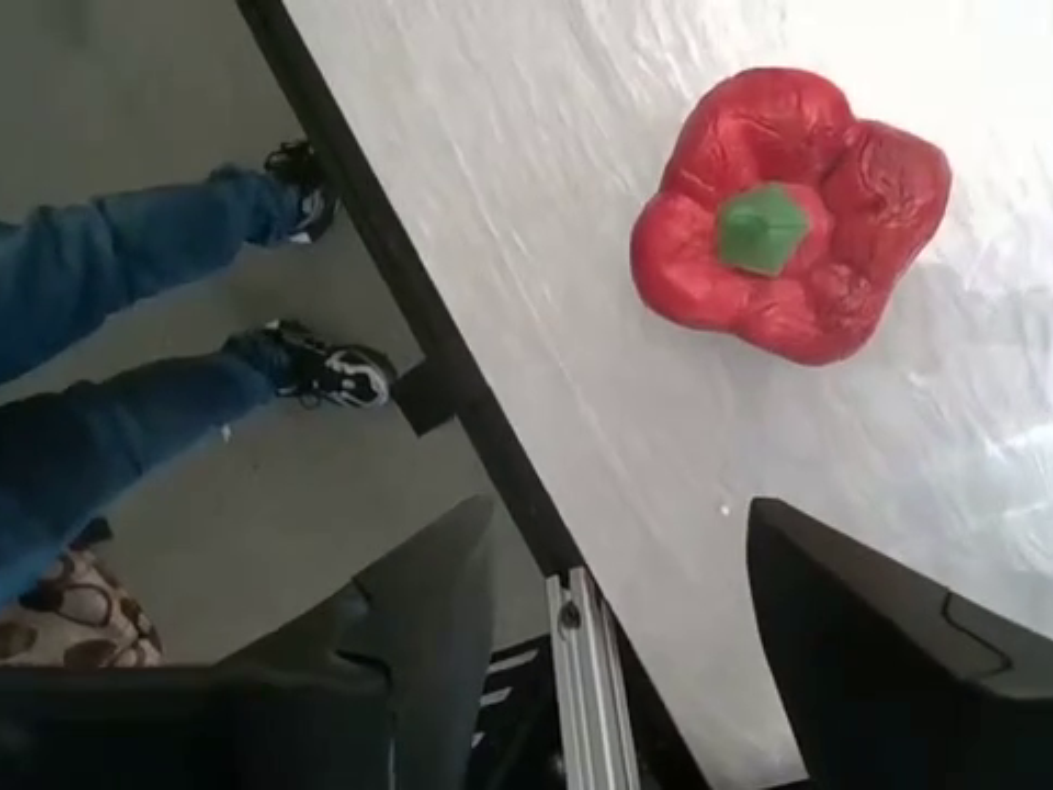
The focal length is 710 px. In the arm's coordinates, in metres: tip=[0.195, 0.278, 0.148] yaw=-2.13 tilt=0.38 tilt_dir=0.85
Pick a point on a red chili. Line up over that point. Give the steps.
Red chili: pixel (790, 218)
Spot straight below the gripper: (754, 334)
Gap right in the picture ≈ 0.013 m
Gap up in the picture ≈ 0.041 m
Picture right, in the arm's axes = (cos(yaw), sin(yaw)) = (cos(-2.13), sin(-2.13)) = (-0.531, -0.848)
Picture up, in the arm's axes = (-sin(yaw), cos(yaw)) = (0.848, -0.531)
Move = gap right × picture right + gap up × picture up = 0.013 × (-0.531, -0.848) + 0.041 × (0.848, -0.531) = (0.028, -0.033) m
Target = tip + move = (0.195, 0.278) + (0.028, -0.033) = (0.223, 0.245) m
Length of the move = √(0.028² + (-0.033)²) = 0.043 m
Lined up already (within 0.02 m)? 0.043 ≥ 0.02, so no
